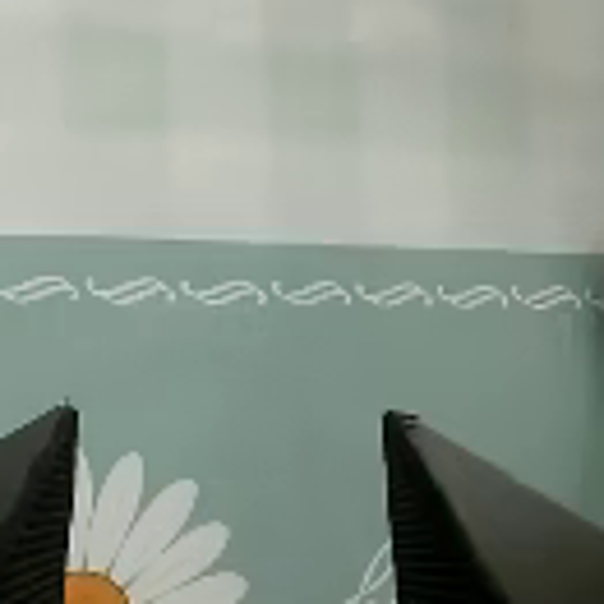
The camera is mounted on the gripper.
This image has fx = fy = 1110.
Operator: What's the range from the camera to the spot at [375, 555], in centimeters? Roughly is fine.
Robot: 40 cm
Operator: Measure the spot at [348, 325] to the spot at [177, 288], straight line. Measure in centimeters. Roughly is fine.
Robot: 7 cm
Operator: camera to the spot at [177, 288] distance pls
Measure in centimeters. Roughly is fine.
Robot: 39 cm
